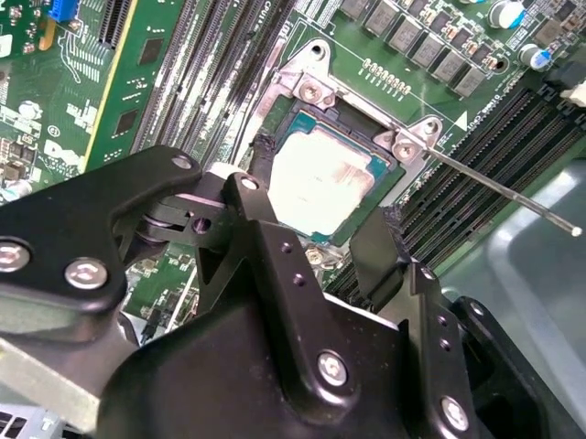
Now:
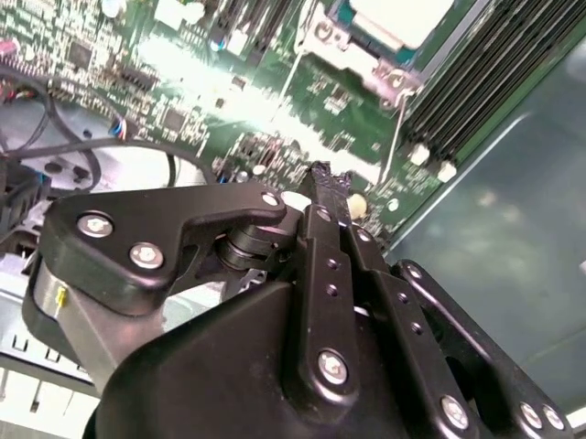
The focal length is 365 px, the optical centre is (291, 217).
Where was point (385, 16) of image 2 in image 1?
[296, 208]
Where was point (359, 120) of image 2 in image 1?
hidden
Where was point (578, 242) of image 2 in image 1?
out of view
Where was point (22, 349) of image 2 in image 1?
out of view
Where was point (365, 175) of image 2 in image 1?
hidden
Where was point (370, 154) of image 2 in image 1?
hidden
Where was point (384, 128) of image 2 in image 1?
hidden
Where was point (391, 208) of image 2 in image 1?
hidden
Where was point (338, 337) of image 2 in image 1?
on the gripper
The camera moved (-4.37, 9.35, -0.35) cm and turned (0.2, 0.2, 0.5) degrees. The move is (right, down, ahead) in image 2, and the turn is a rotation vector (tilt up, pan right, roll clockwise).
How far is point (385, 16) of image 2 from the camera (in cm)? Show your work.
Match in image 1: (296, 208)
Lens distortion: small
With the camera's turn undone = (296, 208) rotated by (-0.2, -0.2, -0.5) degrees = (295, 209)
Shift in y = 209 - 16 = 193 px
Pixels from centre = 209 - 217 = -8 px
Depth = (focal length · move down - pixels from centre · move ahead) / shift = (365 · 9.35 - (-8) · (-0.35)) / 193 = (3412.75 - 2.8) / 193 = 3409.95 / 193 = 17.7 cm
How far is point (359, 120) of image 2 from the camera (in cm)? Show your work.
Match in image 1: hidden, so can't triangulate
Depth by eye ≈ 21.1 cm
